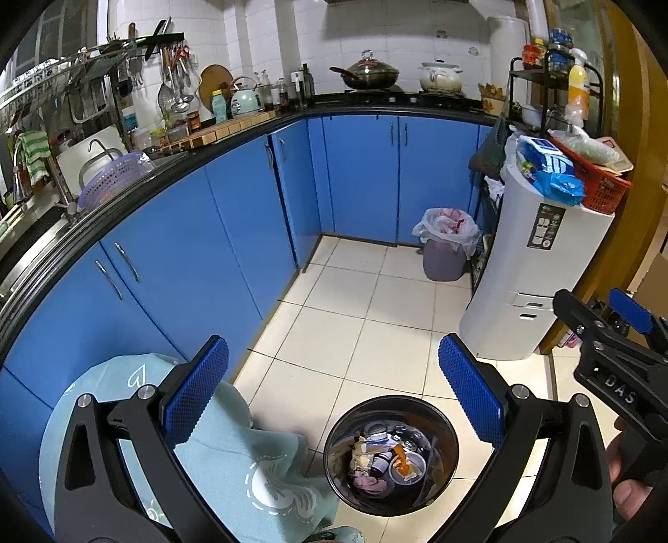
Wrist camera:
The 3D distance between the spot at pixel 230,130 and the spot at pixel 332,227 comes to 0.92m.
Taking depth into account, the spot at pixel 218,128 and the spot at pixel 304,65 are 1.10m apart.
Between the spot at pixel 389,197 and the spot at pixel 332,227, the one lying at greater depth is the spot at pixel 332,227.
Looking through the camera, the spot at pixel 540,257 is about 0.54m away.
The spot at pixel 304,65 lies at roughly 1.30m from the camera.
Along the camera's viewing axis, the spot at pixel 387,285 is 1.26m out.
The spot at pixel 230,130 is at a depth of 0.72m.
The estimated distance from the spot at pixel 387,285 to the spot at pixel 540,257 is 0.79m.
